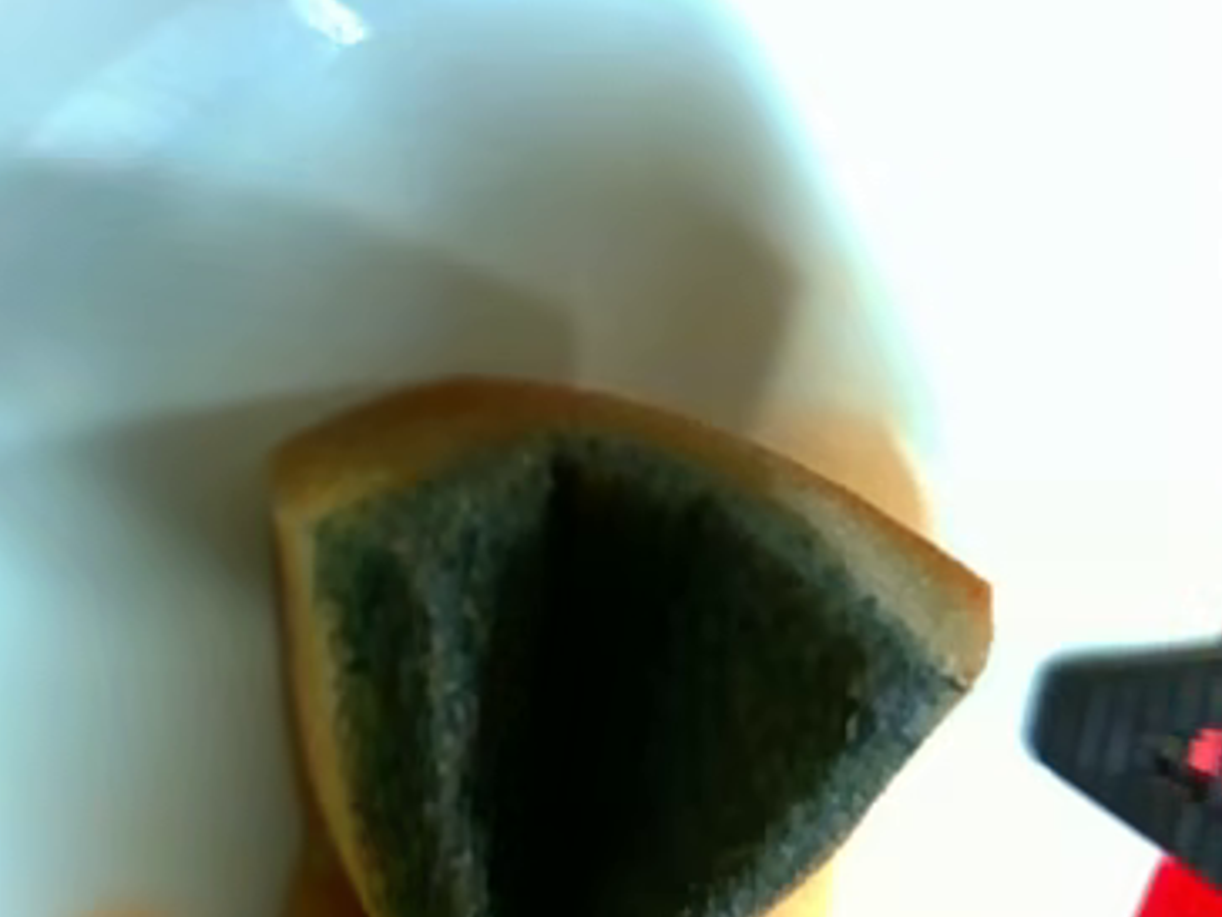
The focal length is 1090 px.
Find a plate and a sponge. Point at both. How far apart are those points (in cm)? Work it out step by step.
Plate: pixel (102, 199), depth ≈ 6.7 cm
Sponge: pixel (632, 649), depth ≈ 7.7 cm
Offset across the image ≈ 4.4 cm
Depth offset = 7.7 - 6.7 = 1.0 cm
Straight-line distance = √(offset across the image² + depth offset²) = √(4.4² + 1.0²) = 4.5 cm
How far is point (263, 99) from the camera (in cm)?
7.1
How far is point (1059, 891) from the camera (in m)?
0.173
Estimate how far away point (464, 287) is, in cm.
8.7
